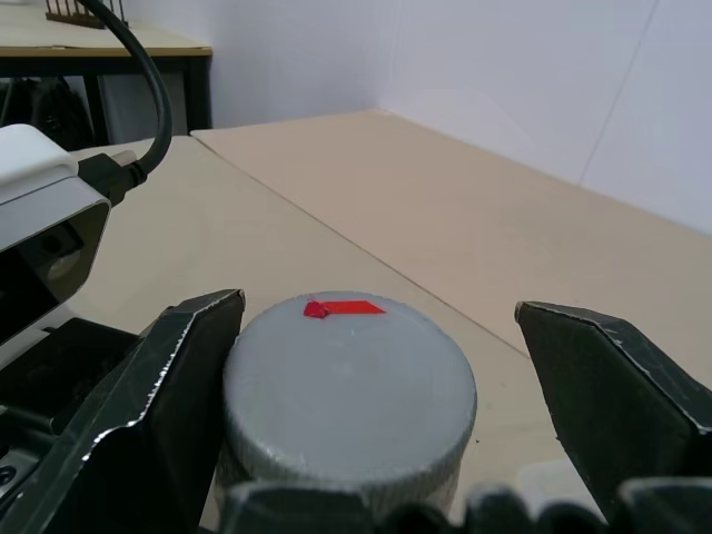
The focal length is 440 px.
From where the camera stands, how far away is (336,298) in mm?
92

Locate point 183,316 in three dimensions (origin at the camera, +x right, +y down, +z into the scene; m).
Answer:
(-0.028, 0.008, 0.075)

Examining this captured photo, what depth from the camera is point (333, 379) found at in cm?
7.4

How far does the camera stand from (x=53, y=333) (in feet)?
0.427

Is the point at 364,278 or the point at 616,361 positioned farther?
the point at 364,278

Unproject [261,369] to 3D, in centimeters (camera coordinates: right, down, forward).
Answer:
(-1.5, 1.8, 7.5)

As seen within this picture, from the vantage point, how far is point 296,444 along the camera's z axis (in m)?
0.064

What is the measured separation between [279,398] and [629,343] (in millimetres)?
57

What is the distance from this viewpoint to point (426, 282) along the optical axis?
1.277 ft

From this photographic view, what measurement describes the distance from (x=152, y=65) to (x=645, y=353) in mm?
179

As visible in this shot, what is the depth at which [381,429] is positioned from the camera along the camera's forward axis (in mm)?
69

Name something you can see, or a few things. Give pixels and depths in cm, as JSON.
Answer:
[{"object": "grey lid", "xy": [347, 384], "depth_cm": 7.3}]

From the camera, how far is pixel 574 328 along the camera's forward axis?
79 millimetres

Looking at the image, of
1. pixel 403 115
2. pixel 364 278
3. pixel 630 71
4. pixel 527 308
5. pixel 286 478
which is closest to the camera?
pixel 286 478

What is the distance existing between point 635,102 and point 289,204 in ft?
1.532

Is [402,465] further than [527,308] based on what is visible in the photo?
No

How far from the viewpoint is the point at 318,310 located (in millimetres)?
88
